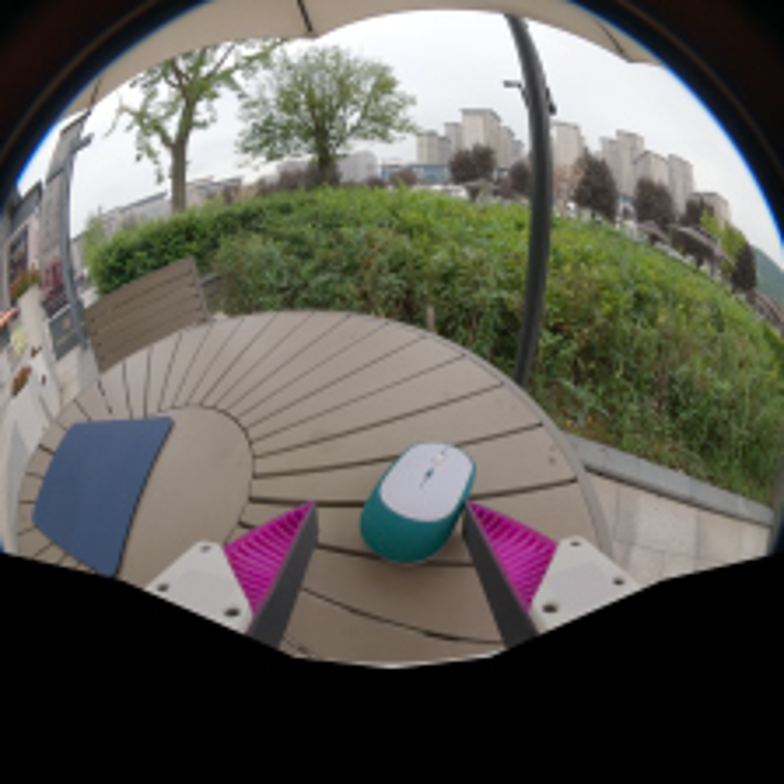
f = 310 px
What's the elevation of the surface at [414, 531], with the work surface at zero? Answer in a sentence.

It's 0.046 m up.

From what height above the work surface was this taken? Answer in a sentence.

It's 0.188 m up.

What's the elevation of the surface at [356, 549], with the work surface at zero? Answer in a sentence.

Its height is 0.000 m.

